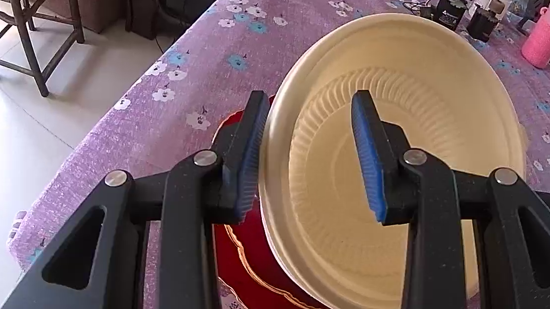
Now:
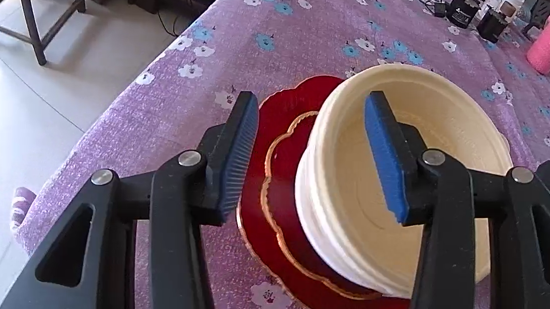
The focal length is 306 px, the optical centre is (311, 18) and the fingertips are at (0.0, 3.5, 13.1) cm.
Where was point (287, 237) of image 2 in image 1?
[251, 253]
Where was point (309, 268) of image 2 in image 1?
[274, 284]
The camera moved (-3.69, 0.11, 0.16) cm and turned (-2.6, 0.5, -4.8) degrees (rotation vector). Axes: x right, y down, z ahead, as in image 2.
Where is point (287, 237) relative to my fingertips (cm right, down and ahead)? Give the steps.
Match in image 1: (251, 253)
Lens distortion: too large to triangulate
Depth by eye ≈ 14.8 cm
Right of the camera ≈ -1.5 cm
Down from the camera ≈ 13.0 cm
From the fingertips = (right, down, depth) − fingertips = (-1.5, 13.0, 14.8) − (0.0, 3.5, 13.1) = (-1.5, 9.5, 1.7) cm
Between the fingers? no
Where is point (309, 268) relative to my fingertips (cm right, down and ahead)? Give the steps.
Match in image 1: (274, 284)
Lens distortion: too large to triangulate
Depth by eye ≈ 13.3 cm
Right of the camera ≈ -0.1 cm
Down from the camera ≈ 14.4 cm
From the fingertips = (right, down, depth) − fingertips = (-0.1, 14.4, 13.3) − (0.0, 3.5, 13.1) = (-0.1, 10.9, 0.2) cm
Between the fingers? no
